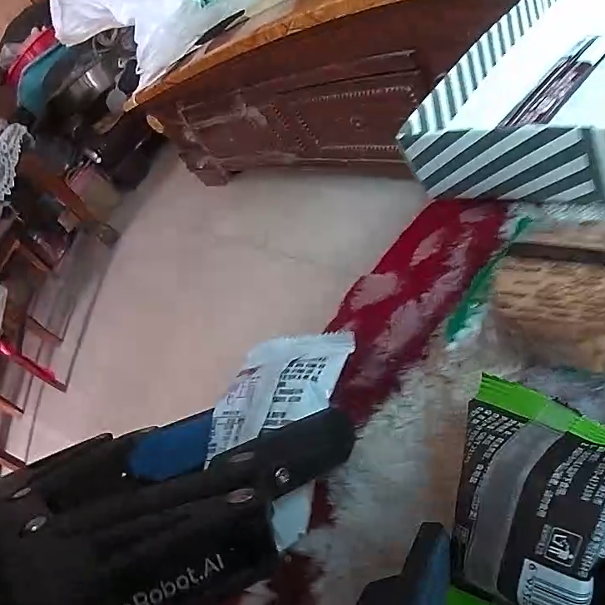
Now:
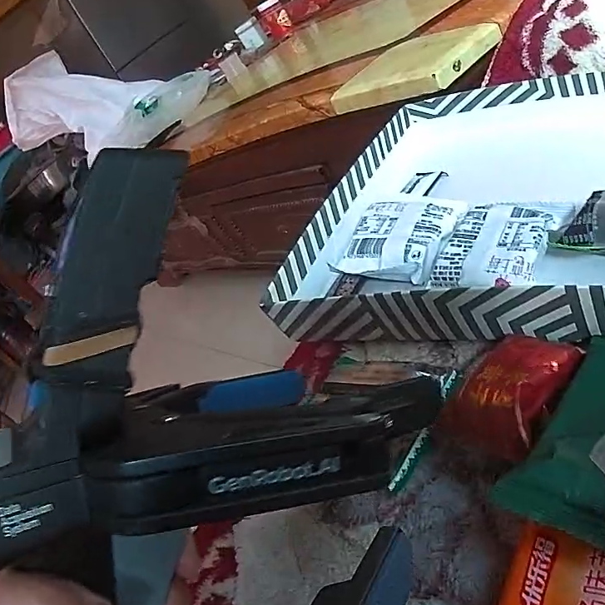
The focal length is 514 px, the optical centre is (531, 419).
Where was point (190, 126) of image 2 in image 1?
[254, 15]
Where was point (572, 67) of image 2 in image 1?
out of view
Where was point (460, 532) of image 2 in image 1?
out of view
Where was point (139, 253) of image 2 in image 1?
moved
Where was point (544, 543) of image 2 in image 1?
out of view
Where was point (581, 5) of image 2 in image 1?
out of view
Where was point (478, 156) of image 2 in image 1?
out of view
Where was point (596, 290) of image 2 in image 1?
out of view
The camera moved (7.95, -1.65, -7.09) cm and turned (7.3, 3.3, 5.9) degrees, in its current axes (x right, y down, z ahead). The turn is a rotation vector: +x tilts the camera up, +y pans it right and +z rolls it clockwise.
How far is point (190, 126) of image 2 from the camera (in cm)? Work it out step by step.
Match in image 1: (254, 15)
Lens distortion: too large to triangulate
Depth ≈ 80.5 cm
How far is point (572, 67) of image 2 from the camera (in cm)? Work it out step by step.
Match in image 1: out of view, so can't triangulate
Depth ≈ 34.1 cm
